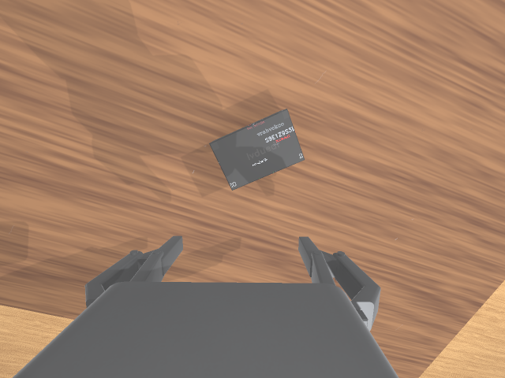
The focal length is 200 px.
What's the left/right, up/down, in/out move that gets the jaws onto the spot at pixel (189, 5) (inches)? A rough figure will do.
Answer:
left: 1 inch, up: 7 inches and forward: 1 inch
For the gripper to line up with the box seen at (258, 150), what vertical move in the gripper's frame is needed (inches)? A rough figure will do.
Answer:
up: 3 inches
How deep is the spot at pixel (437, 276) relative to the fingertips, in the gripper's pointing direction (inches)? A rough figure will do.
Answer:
roughly 3 inches
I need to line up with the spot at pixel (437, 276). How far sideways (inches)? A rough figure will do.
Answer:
right: 9 inches
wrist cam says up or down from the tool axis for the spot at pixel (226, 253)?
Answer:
down
